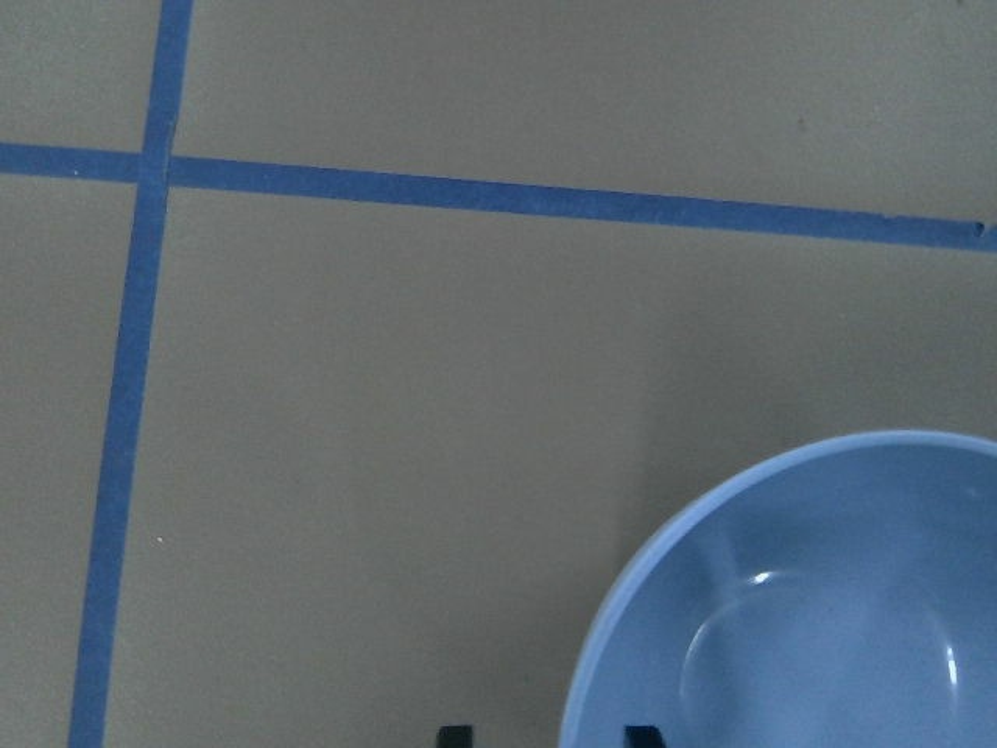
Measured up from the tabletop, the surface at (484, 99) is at 0 mm.
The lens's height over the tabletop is 225 mm.
